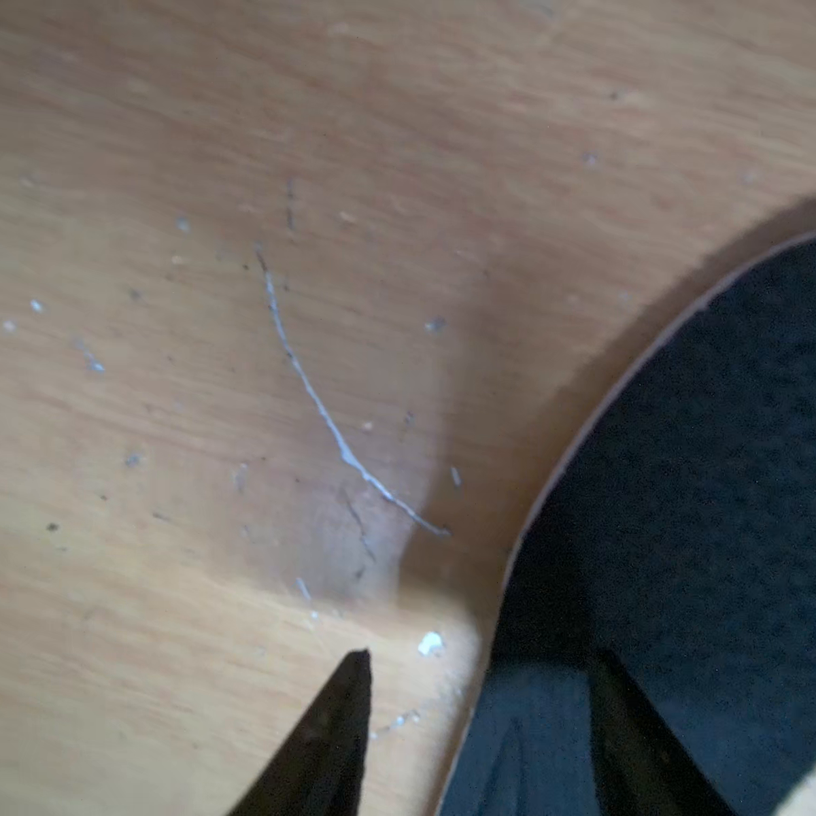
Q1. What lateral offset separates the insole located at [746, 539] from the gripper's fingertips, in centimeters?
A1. right: 5.6

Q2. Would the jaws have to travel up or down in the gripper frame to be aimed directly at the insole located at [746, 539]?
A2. up

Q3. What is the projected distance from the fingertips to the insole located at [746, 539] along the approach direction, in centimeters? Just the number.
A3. 0.8

